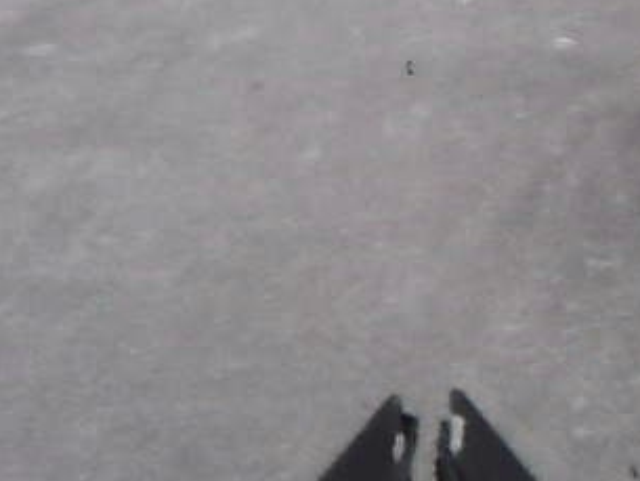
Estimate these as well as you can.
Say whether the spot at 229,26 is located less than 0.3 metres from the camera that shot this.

no

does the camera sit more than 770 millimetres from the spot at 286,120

no

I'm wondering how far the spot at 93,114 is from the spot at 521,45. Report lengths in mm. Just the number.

217

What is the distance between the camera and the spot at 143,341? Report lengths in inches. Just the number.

13.2

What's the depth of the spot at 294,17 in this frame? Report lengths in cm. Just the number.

54.7

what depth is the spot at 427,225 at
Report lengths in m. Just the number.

0.360

